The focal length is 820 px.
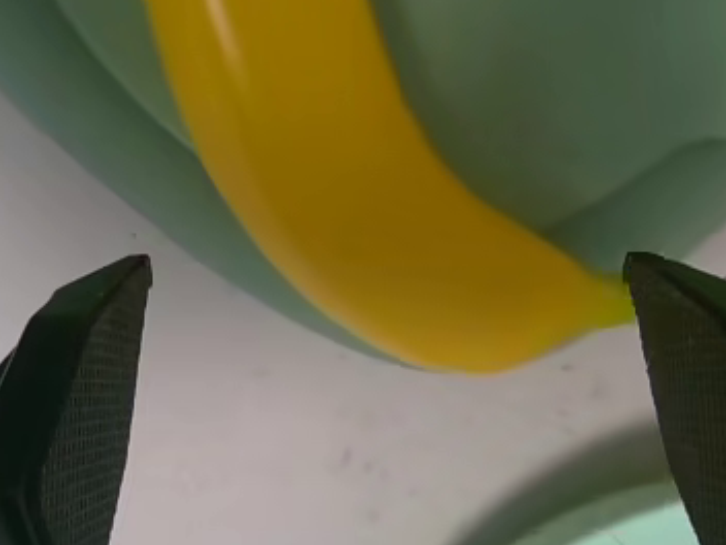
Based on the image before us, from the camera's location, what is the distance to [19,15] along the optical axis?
14.9cm

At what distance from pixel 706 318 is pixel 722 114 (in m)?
0.11

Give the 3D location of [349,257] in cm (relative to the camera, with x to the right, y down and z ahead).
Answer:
(-0.3, -0.3, 15.4)

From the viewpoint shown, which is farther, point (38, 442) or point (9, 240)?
point (9, 240)

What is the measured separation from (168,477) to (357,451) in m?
0.05

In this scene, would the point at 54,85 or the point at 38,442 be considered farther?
the point at 54,85

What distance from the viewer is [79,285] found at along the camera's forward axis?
11.0 cm

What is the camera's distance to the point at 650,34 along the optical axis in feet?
0.60

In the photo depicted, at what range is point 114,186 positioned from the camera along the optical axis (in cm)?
16.7

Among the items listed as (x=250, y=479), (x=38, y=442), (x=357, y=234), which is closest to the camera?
(x=38, y=442)

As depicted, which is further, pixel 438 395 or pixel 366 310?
pixel 438 395

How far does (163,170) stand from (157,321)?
34 millimetres

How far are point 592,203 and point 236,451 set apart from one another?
0.10m

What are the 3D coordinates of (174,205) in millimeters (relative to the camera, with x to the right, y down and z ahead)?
(-40, -14, 171)

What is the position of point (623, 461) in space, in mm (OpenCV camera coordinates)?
(72, 52, 230)

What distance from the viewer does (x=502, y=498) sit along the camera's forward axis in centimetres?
22.3

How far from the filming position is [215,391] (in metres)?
0.19

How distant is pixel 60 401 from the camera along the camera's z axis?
0.288 ft

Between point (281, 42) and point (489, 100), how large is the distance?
5.9 centimetres

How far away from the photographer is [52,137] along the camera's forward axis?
0.523 ft

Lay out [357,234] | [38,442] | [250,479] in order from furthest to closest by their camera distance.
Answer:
[250,479] > [357,234] > [38,442]

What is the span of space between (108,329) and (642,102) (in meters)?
0.14

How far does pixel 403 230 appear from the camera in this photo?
158mm
